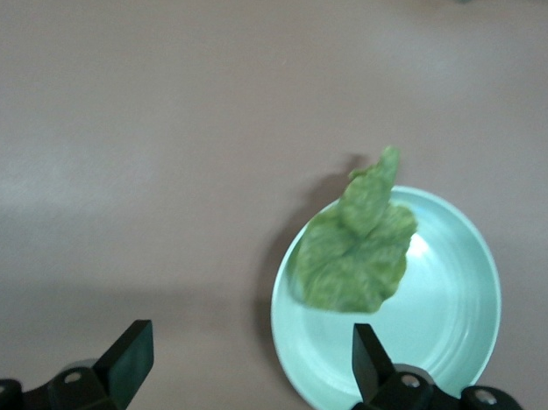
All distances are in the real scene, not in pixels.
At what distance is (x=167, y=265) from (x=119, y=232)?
46 mm

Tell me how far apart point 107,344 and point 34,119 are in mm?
186

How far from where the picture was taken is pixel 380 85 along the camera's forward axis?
30.8 cm

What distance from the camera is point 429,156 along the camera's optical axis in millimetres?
312

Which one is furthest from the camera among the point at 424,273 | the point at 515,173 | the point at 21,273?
the point at 515,173

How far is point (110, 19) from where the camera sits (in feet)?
0.911

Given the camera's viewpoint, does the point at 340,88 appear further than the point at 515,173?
No

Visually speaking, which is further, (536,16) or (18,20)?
(536,16)

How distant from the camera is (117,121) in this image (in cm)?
27.4

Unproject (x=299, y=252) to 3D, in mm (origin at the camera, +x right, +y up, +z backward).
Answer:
(20, -37, -263)

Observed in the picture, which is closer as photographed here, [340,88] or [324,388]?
[324,388]

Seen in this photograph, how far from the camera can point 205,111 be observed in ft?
0.936

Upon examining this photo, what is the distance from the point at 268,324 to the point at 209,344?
0.166 ft

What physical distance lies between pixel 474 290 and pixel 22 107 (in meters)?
0.400

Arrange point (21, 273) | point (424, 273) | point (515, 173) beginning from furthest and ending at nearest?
point (515, 173)
point (424, 273)
point (21, 273)

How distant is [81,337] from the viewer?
26.1cm

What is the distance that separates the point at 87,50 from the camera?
0.274 m

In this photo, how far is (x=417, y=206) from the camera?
0.285 m

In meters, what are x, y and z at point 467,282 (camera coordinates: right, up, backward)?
(0.169, -0.068, -0.293)

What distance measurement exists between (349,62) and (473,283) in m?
0.222

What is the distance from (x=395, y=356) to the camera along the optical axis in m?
0.292

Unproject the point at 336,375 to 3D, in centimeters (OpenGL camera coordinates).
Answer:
(5.2, -14.2, -27.9)

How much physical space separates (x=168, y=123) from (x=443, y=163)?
247 mm
